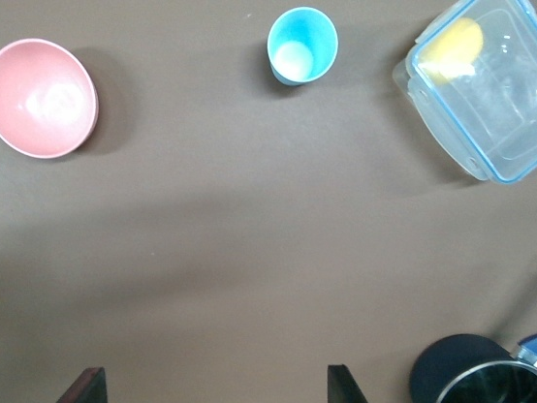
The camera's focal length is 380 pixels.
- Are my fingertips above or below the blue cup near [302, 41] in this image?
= below
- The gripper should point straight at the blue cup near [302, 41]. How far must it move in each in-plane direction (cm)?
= right: 8.8, then up: 26.5
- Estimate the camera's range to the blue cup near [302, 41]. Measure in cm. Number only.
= 46.9
